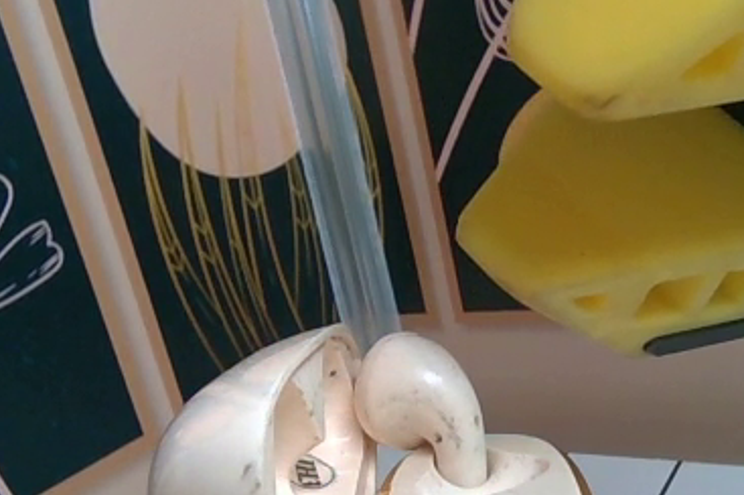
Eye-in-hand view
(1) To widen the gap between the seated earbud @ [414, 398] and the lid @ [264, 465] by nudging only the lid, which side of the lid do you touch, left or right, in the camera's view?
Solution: right
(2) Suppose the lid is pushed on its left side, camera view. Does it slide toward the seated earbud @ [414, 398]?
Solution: yes
